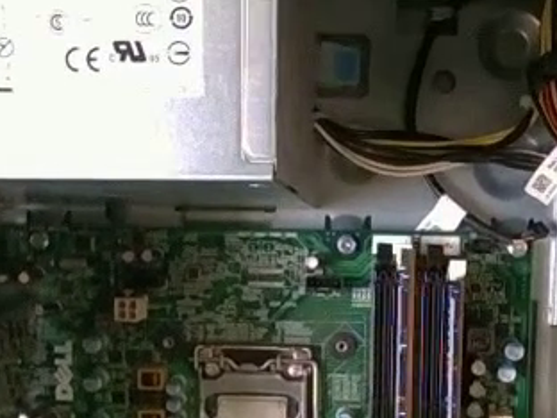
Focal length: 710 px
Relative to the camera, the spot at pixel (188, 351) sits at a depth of 30.5 centimetres.
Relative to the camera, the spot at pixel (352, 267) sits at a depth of 29.9 centimetres.
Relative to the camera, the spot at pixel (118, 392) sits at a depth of 30.9 centimetres.
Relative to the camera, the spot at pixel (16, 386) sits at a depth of 31.5 centimetres.
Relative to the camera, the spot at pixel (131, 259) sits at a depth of 30.1 centimetres.
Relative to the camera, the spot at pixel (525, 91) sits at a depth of 30.4 centimetres.
